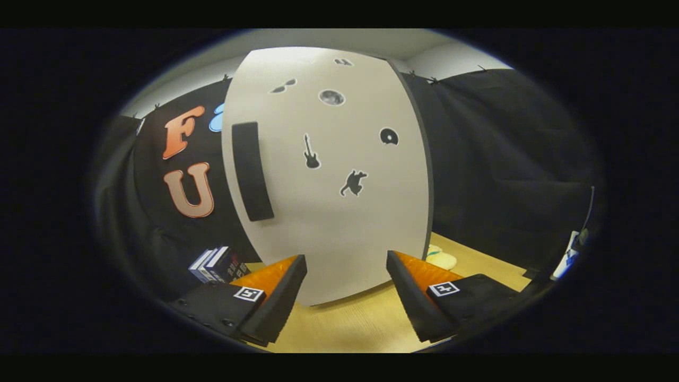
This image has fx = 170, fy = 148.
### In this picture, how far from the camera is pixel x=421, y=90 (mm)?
Close to 933 millimetres.

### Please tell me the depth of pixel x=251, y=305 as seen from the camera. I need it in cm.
It's 6.1 centimetres away.

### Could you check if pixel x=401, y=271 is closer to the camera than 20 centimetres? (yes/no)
yes

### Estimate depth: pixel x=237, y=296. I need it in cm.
About 6.6 centimetres from the camera.

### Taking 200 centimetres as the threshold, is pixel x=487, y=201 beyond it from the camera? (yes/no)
no

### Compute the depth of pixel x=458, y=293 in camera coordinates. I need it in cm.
Somewhere near 6.4 centimetres.

